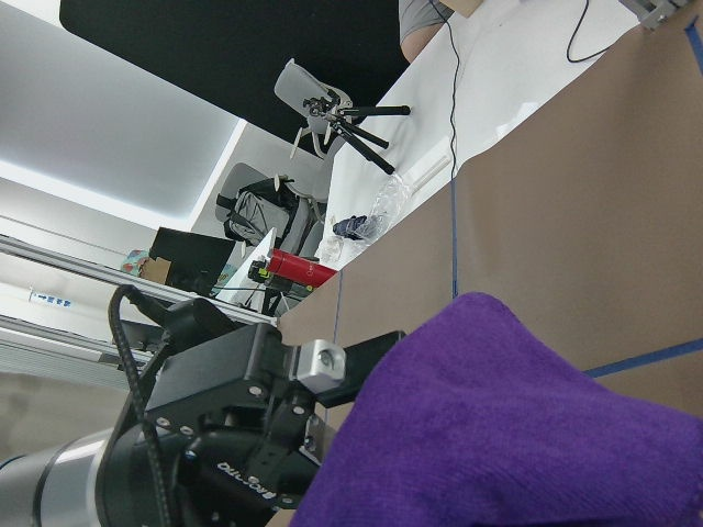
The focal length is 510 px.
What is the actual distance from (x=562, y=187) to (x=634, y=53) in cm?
17.6

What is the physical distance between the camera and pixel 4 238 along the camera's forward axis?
1.181 m

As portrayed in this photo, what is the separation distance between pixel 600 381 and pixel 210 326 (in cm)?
40.2

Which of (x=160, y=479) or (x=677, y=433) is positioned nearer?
(x=677, y=433)

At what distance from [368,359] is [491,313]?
53mm

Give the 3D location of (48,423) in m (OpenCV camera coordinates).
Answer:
(-0.932, 0.495, 1.553)

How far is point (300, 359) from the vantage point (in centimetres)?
20.2

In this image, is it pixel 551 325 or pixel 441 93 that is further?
pixel 441 93

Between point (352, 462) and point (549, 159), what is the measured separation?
24.50 inches

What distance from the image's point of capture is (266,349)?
0.664 feet

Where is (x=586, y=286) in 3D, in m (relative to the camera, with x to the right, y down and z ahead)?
(0.260, 0.027, 0.567)

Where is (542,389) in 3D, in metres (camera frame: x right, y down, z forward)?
(0.065, 0.044, 0.174)

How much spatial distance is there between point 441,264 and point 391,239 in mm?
202

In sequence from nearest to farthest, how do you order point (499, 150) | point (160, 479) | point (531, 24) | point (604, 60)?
point (160, 479)
point (604, 60)
point (499, 150)
point (531, 24)

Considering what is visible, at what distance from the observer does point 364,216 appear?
4.502 ft

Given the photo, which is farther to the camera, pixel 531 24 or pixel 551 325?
pixel 531 24

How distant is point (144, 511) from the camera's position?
9.29 inches

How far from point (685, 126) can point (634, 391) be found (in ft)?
0.901

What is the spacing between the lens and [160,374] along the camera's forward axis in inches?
9.27

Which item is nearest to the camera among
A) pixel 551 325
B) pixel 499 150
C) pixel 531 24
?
pixel 551 325

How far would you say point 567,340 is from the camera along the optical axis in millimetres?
566

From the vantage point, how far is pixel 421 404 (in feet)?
0.532

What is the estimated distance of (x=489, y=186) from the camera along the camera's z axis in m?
0.785
